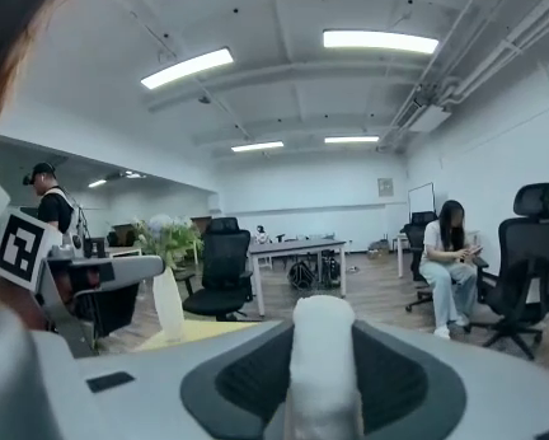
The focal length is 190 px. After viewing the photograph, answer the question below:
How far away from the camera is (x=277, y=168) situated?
540.4 centimetres

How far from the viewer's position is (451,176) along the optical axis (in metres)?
2.53

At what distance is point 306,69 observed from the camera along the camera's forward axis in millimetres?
2558

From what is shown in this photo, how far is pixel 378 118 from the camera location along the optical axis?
11.951 feet

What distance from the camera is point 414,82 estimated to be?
2.14 meters

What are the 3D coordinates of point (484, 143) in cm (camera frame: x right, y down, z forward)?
(298.0, -122.6, 163.9)

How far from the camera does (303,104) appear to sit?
3.53 m

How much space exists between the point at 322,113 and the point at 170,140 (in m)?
3.35

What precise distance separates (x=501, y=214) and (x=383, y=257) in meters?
2.94

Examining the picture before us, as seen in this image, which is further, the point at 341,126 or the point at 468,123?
the point at 341,126

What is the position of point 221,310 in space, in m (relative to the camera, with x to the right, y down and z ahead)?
(-0.419, 0.674, 1.388)

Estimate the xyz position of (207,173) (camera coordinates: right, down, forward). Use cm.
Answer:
(-190.6, -129.7, 544.9)

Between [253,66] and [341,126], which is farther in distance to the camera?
[341,126]

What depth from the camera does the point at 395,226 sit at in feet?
15.20

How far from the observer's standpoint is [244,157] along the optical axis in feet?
18.53

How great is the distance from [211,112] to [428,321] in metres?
5.00

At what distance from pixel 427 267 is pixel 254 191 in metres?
4.85

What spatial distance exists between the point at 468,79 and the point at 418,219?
6.518 ft

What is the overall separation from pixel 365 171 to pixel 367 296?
3.81 meters

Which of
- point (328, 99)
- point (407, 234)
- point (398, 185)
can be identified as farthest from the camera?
point (398, 185)

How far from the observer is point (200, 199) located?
19.147 ft

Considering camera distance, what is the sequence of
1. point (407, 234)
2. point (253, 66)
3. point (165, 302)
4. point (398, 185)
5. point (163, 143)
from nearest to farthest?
1. point (165, 302)
2. point (407, 234)
3. point (253, 66)
4. point (163, 143)
5. point (398, 185)

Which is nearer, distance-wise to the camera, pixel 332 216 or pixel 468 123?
pixel 468 123
